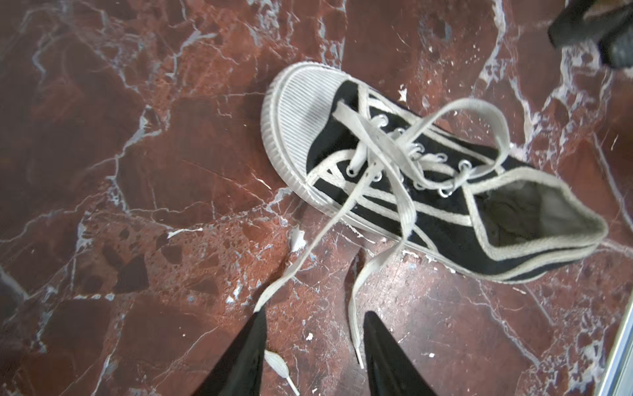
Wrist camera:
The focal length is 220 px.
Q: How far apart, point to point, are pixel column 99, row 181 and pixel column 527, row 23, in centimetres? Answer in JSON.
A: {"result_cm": 41.9}
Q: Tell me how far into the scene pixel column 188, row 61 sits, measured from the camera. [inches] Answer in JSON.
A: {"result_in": 7.2}
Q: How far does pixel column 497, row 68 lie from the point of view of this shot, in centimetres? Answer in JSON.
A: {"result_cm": 22.1}
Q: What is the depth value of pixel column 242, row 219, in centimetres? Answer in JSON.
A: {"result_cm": 18.6}
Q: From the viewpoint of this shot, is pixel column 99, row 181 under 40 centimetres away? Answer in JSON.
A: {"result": true}
